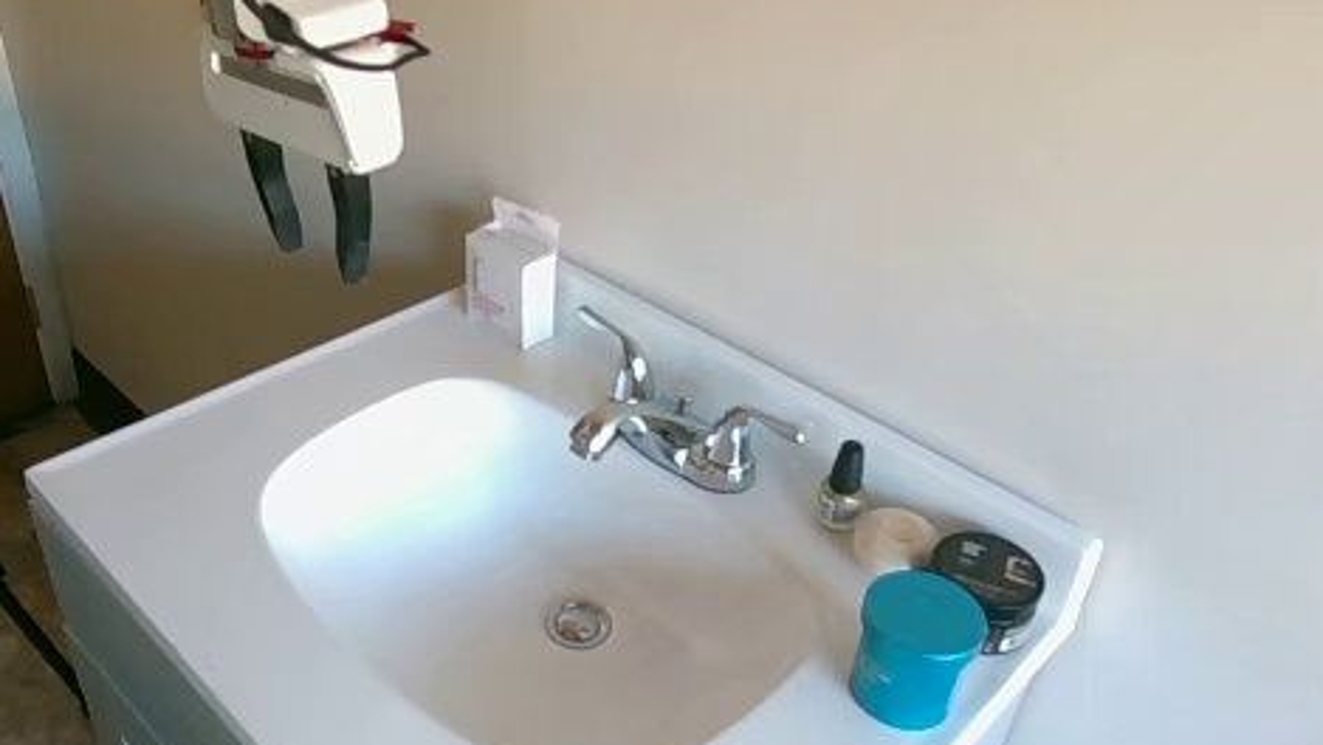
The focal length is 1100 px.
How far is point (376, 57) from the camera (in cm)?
69.0
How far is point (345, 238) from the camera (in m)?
0.771
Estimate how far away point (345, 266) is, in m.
0.786
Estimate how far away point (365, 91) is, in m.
0.688
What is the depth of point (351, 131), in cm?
68.9
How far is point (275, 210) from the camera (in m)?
0.832
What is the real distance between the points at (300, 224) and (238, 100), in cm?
10.8
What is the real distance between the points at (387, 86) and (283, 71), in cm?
8.1
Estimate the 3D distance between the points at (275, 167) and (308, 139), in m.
0.095
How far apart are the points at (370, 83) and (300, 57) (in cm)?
4.5
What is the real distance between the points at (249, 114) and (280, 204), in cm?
7.7
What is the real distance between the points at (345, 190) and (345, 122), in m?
0.071
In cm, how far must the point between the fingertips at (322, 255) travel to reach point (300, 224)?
4.2
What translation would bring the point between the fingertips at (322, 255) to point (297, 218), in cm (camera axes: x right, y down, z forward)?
-2.4, -3.1, 2.0
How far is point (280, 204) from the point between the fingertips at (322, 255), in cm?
5.1
